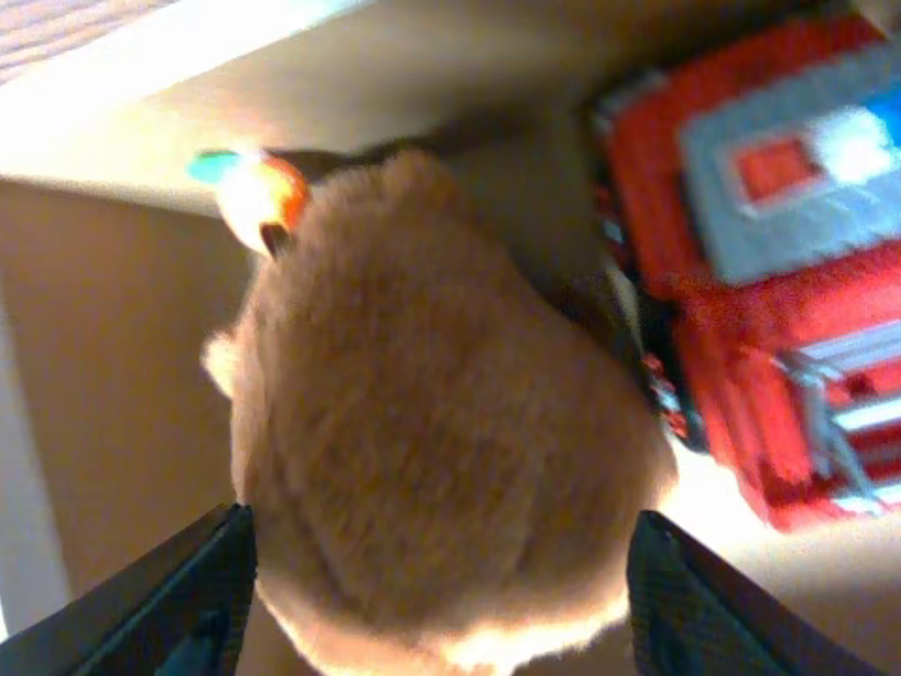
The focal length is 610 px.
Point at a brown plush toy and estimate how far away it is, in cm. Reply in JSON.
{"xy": [453, 466], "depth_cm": 9.6}
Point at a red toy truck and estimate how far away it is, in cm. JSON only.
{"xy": [808, 162], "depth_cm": 9.1}
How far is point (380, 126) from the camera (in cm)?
13.6
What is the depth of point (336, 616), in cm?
9.2
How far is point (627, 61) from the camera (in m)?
0.131
